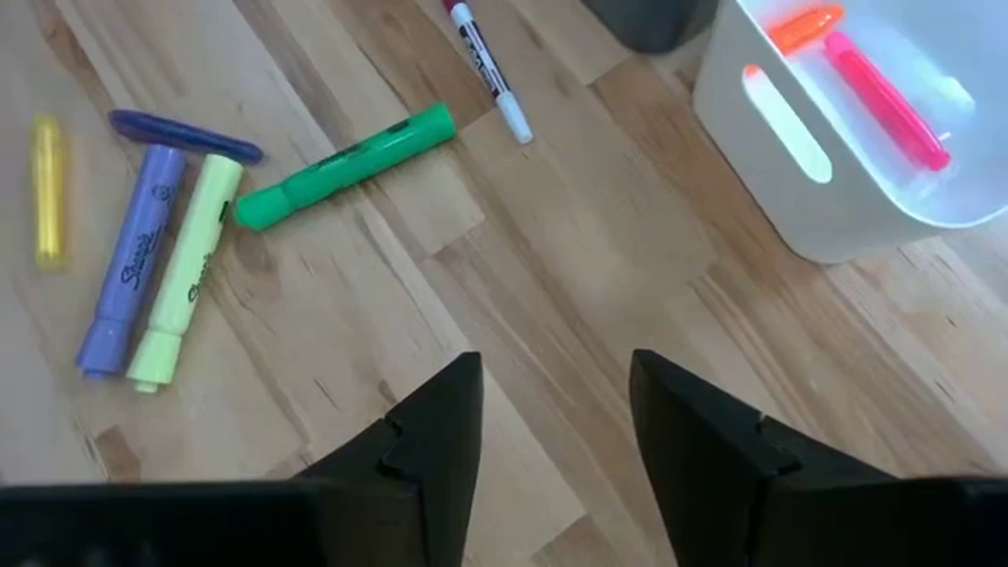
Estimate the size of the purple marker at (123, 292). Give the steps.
True span ≈ 12.0 cm
Edge pixels: (95, 377), (171, 149)
Apparent span = √((171 − 95)² + (377 − 149)²) = 240 px
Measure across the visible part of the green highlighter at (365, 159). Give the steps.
True span ≈ 12.2 cm
Edge pixels: (236, 221), (451, 118)
Apparent span = √((451 − 236)² + (221 − 118)²) = 238 px
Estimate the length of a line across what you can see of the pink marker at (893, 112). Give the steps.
True span ≈ 9.1 cm
Edge pixels: (829, 35), (941, 169)
Apparent span = √((941 − 829)² + (169 − 35)²) = 175 px
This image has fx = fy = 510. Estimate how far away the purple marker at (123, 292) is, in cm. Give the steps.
Distance from the camera = focal length × true span / apparent span = 510 × 12.0 / 240 = 25.5 cm
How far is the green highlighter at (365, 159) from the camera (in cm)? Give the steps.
Distance from the camera = focal length × true span / apparent span = 510 × 12.2 / 238 = 26.1 cm
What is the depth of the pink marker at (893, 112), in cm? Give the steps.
Distance from the camera = focal length × true span / apparent span = 510 × 9.1 / 175 = 26.5 cm
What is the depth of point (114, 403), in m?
0.253
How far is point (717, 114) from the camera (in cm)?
25.7
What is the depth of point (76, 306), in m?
0.265
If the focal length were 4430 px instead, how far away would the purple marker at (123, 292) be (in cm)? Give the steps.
Distance from the camera = focal length × true span / apparent span = 4430 × 12.0 / 240 = 221.5 cm
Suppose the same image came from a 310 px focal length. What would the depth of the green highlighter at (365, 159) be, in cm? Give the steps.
Distance from the camera = focal length × true span / apparent span = 310 × 12.2 / 238 = 15.9 cm
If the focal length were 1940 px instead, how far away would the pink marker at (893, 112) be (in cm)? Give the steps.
Distance from the camera = focal length × true span / apparent span = 1940 × 9.1 / 175 = 100.9 cm
